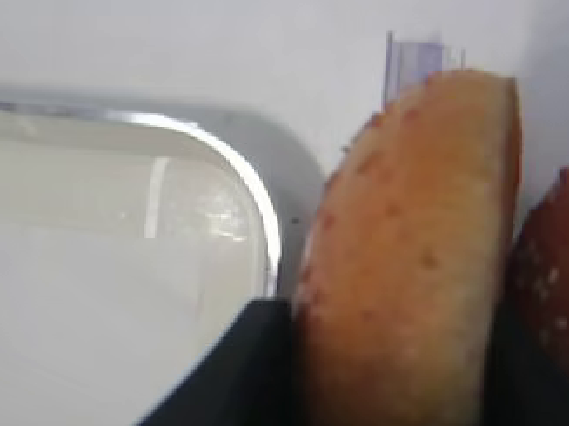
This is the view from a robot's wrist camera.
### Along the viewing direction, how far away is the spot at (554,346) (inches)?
About 4.6 in

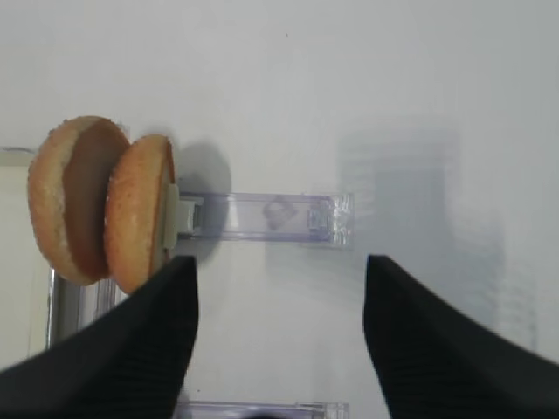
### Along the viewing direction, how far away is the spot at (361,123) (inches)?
About 12.0 in

